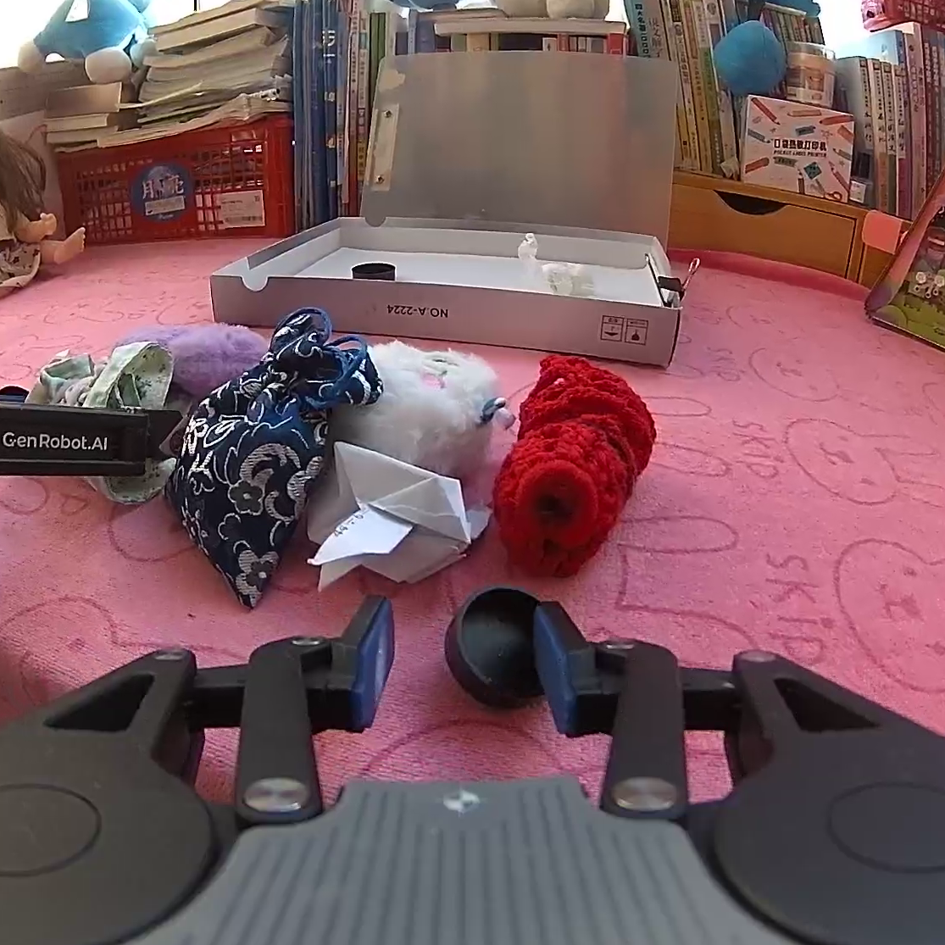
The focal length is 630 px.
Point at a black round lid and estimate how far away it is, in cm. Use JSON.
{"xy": [491, 658], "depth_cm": 15.6}
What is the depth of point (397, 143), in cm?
60.0
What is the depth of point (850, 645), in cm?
16.9
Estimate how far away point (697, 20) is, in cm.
52.2
